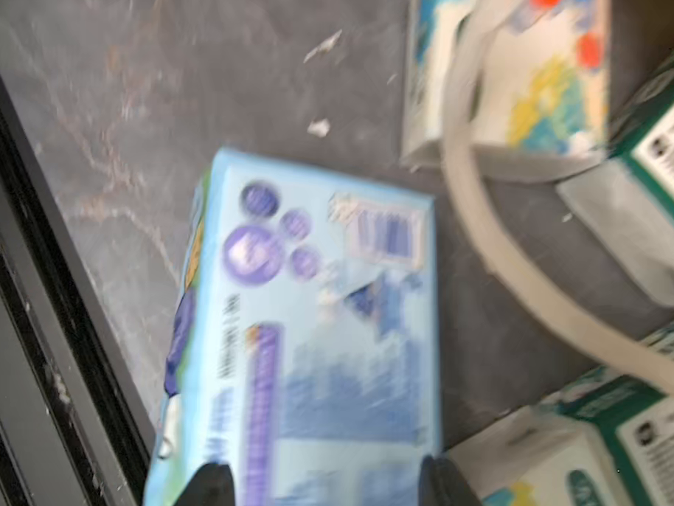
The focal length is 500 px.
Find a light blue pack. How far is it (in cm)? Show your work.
Location: (303, 356)
Edges: (167, 359), (438, 405)
Apparent size = √((438 - 167)² + (405 - 359)²) = 275 px
True size ≈ 10.6 cm
Depth = focal length · true size / apparent size = 500 · 10.6 / 275 = 19.3 cm
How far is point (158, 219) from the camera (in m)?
0.250
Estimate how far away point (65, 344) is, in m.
0.233
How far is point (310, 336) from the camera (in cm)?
18.9
